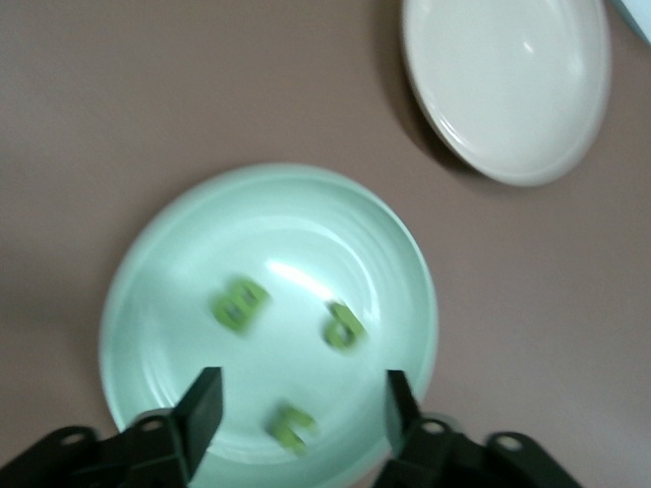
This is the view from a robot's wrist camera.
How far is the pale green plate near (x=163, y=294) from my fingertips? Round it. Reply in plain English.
Distance from the fingertips to the pale green plate near (x=163, y=294): 10cm.
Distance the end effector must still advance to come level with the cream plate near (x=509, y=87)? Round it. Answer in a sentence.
Projected onto the approach axis, the distance from the fingertips to the cream plate near (x=509, y=87) comes to 17cm.
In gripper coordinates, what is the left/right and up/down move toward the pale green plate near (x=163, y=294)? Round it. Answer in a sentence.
In the tool frame, pointing the fingers straight at the pale green plate near (x=163, y=294) calls for a shift of 8cm to the left and 3cm up.
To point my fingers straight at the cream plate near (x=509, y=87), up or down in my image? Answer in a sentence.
In the wrist camera frame, the gripper points at the cream plate near (x=509, y=87) by going up.
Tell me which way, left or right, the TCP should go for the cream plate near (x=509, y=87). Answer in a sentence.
To line up with the cream plate near (x=509, y=87), the gripper must shift right.
